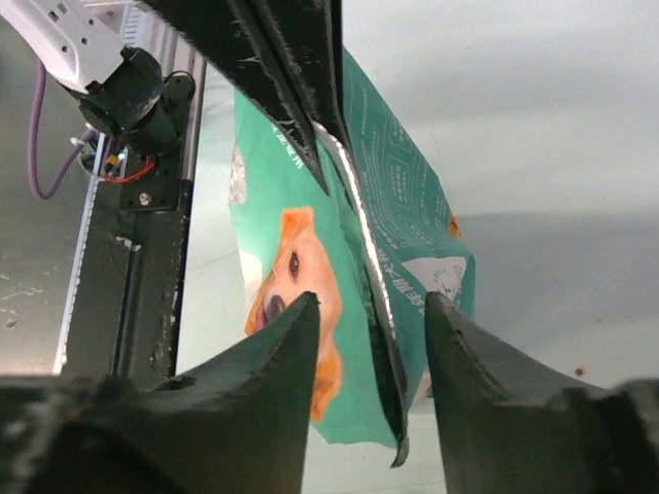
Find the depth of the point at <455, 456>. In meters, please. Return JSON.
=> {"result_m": 0.102}
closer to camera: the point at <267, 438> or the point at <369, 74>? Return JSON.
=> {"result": "point at <267, 438>"}
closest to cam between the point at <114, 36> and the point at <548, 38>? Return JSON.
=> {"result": "point at <114, 36>"}
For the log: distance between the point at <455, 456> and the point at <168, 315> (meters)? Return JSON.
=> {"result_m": 0.458}
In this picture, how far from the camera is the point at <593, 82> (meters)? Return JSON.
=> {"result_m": 0.542}
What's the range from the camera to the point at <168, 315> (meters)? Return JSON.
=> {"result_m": 0.510}
